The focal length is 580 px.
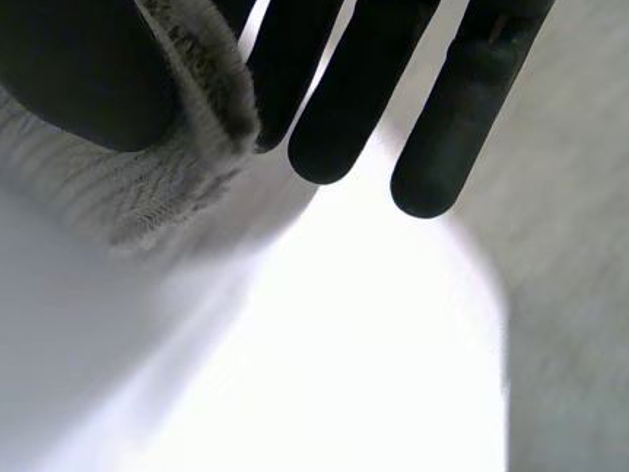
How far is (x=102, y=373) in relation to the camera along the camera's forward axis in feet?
0.660

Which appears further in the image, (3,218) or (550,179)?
(550,179)

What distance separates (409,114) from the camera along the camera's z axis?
0.613 metres

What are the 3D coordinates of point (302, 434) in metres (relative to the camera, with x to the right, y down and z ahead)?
(-0.006, 0.090, 0.270)

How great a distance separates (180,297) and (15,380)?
0.284 feet

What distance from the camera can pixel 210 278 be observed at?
0.274 m

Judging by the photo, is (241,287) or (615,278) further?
(615,278)

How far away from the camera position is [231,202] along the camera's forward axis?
31.8cm

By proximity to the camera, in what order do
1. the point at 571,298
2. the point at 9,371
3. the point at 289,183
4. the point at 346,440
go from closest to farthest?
the point at 9,371 < the point at 346,440 < the point at 289,183 < the point at 571,298

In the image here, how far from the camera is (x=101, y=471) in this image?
183 mm

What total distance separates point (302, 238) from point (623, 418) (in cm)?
50.5

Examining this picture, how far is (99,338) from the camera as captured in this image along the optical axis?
20.7 cm

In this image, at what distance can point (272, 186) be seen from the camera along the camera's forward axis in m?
0.364

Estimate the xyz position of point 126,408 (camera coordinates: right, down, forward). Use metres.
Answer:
(-0.067, 0.061, 0.202)

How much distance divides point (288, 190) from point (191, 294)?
138 mm

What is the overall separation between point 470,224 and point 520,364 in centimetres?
17.7

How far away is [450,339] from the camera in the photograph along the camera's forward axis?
0.470 metres

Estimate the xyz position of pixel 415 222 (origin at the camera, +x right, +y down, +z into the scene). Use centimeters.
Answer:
(9.2, -1.3, 54.9)

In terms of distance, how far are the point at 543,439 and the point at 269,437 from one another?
1.857ft

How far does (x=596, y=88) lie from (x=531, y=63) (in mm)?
61

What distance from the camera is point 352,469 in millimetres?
287

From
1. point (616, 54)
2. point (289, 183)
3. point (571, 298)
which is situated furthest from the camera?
point (571, 298)

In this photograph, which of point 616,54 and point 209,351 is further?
point 616,54
